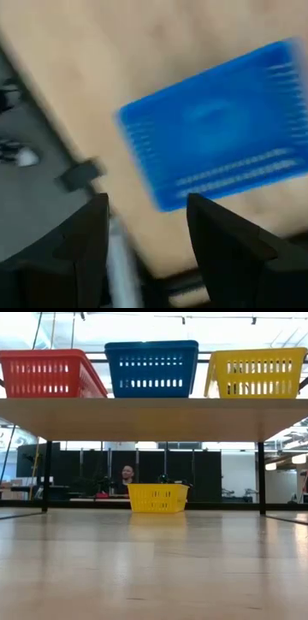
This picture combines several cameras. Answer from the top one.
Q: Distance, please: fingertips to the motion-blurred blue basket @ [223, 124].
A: 210 mm
